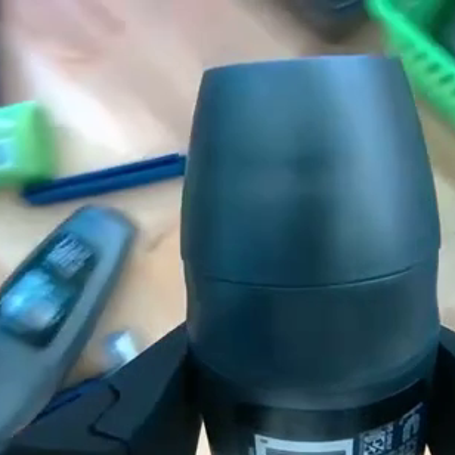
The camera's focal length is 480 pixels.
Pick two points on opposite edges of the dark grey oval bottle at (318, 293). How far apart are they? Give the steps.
Actual span ≈ 4.2 cm
Opposite edges: (188, 293), (436, 293)
Span in the image = 436 − 188 = 248 px
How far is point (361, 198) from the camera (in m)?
0.070
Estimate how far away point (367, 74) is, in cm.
7.1
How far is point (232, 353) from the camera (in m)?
0.076
